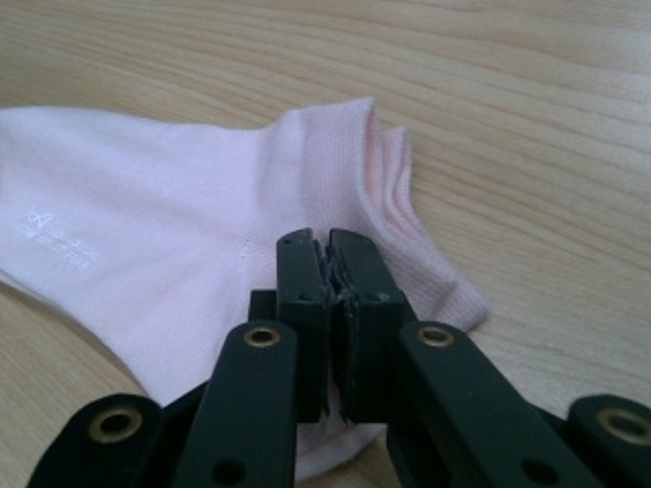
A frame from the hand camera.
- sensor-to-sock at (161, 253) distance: 0.111 m
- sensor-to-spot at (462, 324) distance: 0.098 m
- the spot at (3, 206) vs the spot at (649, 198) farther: the spot at (3, 206)
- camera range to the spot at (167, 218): 0.119 m
